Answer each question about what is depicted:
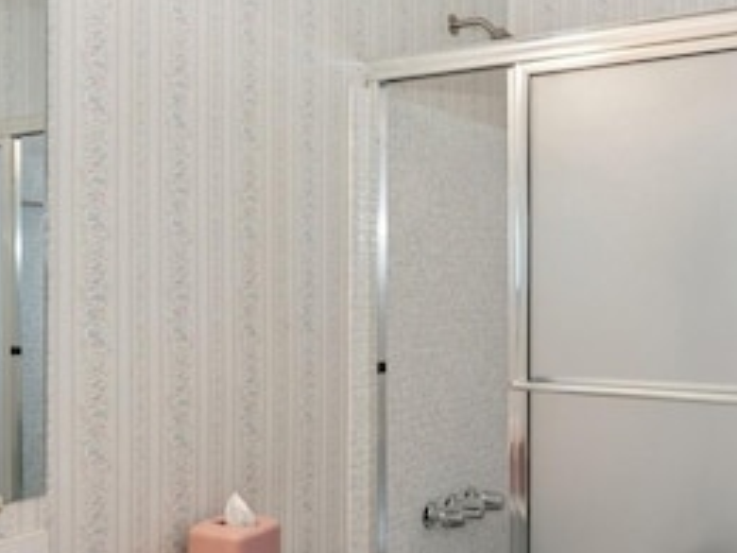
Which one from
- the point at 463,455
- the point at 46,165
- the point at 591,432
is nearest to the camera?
the point at 46,165

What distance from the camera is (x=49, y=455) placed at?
1.61m

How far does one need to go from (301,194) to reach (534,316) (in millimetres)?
588

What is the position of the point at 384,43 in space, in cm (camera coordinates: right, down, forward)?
(5, -59, 233)

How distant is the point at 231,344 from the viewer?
1.92 meters

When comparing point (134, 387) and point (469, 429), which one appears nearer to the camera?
point (134, 387)

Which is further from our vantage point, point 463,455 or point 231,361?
point 463,455

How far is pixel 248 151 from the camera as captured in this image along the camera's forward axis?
6.40 feet

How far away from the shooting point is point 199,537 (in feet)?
5.71

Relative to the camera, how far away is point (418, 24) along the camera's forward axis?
2458 mm

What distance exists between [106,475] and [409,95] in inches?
46.5

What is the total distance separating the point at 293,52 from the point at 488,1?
3.16ft

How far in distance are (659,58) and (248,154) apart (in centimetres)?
87

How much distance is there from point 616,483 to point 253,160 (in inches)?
40.3

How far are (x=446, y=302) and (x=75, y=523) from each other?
1154 mm

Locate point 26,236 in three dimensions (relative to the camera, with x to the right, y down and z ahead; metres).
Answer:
(-0.53, -0.06, 1.57)

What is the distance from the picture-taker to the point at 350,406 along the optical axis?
7.31 ft

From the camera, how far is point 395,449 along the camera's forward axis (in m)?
2.31

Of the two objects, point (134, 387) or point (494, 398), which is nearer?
point (134, 387)

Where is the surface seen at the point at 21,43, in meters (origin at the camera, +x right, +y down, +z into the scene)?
(-0.54, -0.37, 1.56)

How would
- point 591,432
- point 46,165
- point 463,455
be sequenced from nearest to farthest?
1. point 46,165
2. point 591,432
3. point 463,455

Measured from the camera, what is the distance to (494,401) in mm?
2639

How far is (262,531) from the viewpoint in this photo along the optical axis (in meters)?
1.74
